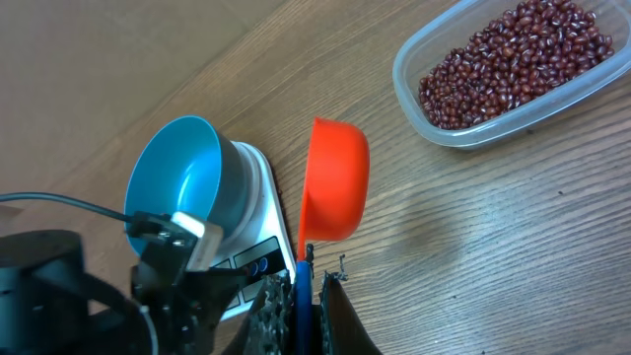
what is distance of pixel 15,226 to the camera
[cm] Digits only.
83.5

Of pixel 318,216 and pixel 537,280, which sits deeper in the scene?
pixel 537,280

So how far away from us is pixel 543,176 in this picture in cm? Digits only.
26.3

